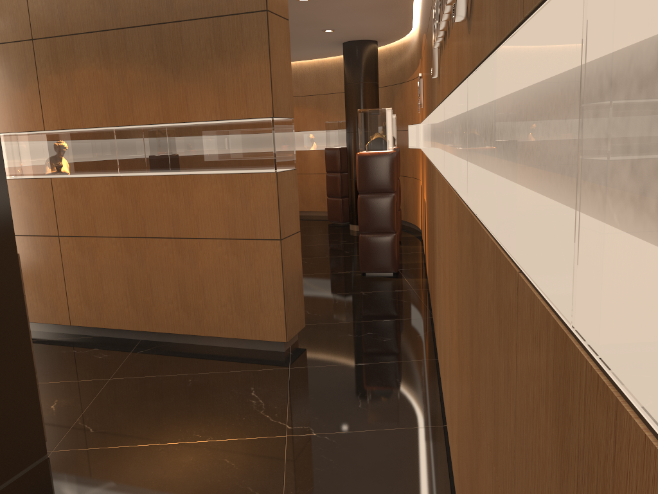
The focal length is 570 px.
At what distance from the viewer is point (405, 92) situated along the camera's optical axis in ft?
33.2

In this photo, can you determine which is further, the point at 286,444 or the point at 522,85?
the point at 286,444

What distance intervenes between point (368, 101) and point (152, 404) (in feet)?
24.2

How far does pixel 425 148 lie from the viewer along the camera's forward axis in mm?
6775

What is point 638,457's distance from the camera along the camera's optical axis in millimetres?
462

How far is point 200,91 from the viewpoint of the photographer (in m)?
4.35

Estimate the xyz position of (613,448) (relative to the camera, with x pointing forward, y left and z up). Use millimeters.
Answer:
(520, -259, -184)

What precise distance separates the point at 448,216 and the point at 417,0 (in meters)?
5.49

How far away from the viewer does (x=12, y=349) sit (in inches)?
52.2

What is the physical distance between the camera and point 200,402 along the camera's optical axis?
149 inches

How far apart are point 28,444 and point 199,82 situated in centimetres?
345

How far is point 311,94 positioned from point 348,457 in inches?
399

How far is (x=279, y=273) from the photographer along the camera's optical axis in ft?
14.6

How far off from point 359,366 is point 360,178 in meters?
3.08

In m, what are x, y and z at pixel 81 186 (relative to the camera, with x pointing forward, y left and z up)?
(4.89, 2.12, 0.52)

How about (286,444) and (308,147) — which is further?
(308,147)

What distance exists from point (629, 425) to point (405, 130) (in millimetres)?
10105

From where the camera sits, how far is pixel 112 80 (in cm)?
458

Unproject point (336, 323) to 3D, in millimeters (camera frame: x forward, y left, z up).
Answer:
(5281, -68, -706)

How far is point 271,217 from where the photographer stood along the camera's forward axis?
4.37 metres

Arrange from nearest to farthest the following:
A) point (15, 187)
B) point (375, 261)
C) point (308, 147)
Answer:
point (15, 187)
point (375, 261)
point (308, 147)

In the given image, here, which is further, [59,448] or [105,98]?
[105,98]

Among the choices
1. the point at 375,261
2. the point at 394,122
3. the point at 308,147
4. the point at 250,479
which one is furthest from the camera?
the point at 308,147
